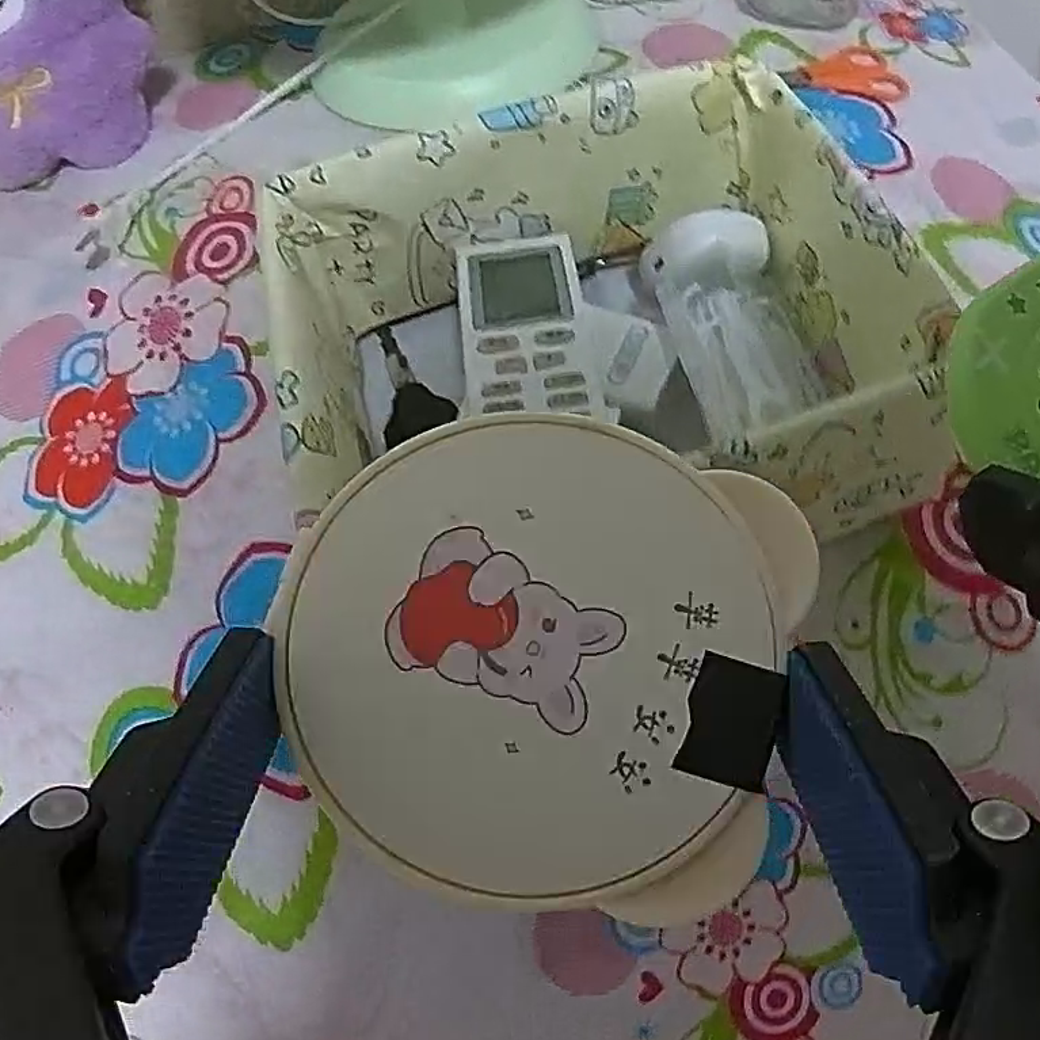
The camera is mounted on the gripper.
1. Which one is closer to the lens, the purple plush toy or the cream bunny-print container, in this image?
The cream bunny-print container.
2. Do you know how wide the cream bunny-print container is? Use cm.
Approximately 6.1 centimeters.
